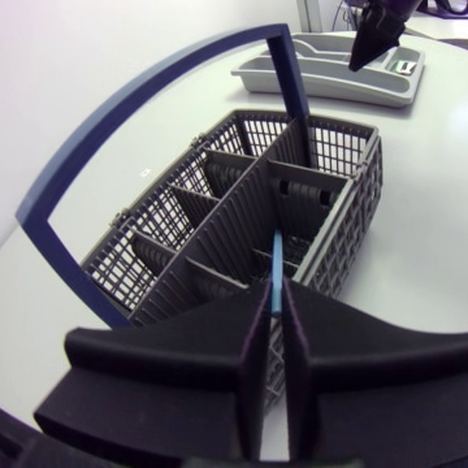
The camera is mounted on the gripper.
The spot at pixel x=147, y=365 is 0.21 m above the table.
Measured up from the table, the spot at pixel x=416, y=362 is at 0.20 m.
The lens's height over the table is 0.25 m.
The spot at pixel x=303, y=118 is 0.12 m above the table.
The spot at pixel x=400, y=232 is 0.00 m above the table.
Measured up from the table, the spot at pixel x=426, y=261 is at 0.00 m.
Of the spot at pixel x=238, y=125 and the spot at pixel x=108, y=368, the spot at pixel x=108, y=368 is higher.
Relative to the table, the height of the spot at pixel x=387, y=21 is 0.18 m.
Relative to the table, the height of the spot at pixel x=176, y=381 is 0.21 m.
